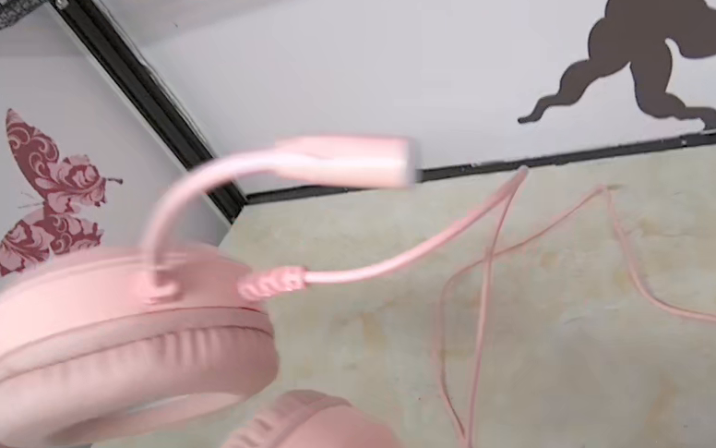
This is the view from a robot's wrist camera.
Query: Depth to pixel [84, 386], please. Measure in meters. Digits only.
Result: 0.19
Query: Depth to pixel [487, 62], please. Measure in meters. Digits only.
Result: 0.63
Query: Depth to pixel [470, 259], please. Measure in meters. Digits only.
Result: 0.59
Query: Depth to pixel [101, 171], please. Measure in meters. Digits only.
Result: 0.81
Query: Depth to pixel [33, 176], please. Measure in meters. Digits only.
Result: 0.74
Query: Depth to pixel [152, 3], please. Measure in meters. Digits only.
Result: 0.76
